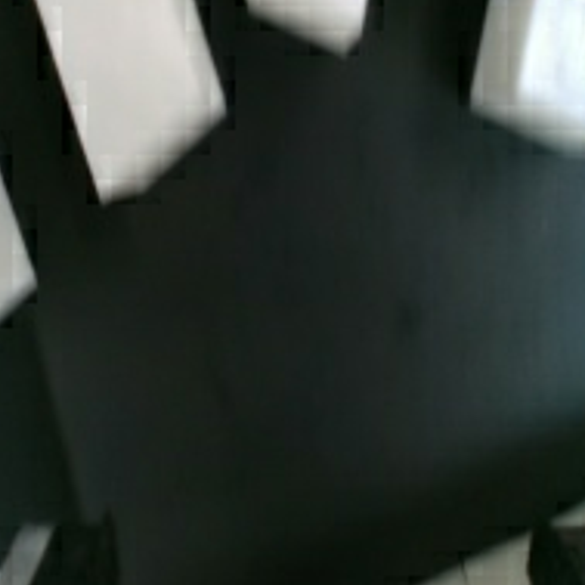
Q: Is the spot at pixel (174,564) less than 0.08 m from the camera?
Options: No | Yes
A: No
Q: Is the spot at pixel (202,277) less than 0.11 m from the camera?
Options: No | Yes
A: No
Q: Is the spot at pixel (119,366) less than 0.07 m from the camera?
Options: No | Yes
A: No
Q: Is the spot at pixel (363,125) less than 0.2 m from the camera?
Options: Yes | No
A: Yes
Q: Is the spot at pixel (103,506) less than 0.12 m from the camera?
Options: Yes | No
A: No
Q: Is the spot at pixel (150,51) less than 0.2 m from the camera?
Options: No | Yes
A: Yes
